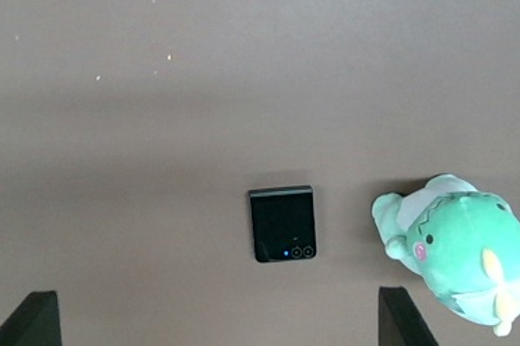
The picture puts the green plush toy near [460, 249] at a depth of forty-four centimetres.
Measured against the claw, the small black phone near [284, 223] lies right.
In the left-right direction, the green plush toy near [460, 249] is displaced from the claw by eighteen centimetres right.
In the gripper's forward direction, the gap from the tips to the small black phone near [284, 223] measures forty-three centimetres.
